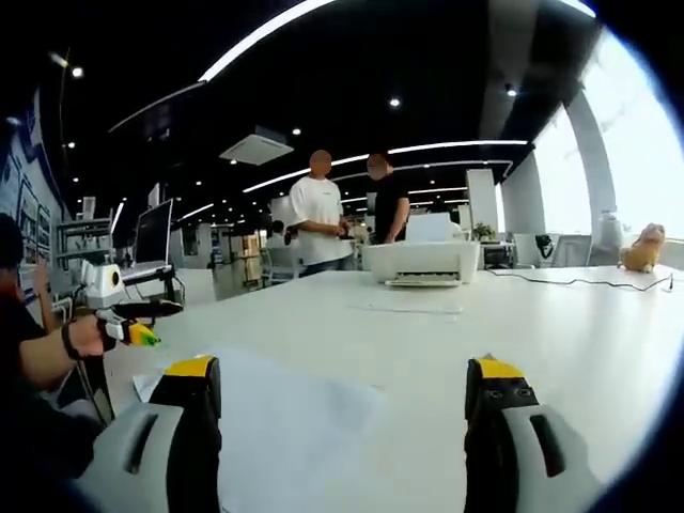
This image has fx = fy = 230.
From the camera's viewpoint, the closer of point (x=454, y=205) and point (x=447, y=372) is point (x=447, y=372).
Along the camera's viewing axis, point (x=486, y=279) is 0.736 metres out.
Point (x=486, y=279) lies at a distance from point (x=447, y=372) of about 0.646 metres.
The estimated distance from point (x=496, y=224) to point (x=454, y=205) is 1.321 metres.
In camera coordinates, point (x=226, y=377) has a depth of 0.257 metres.
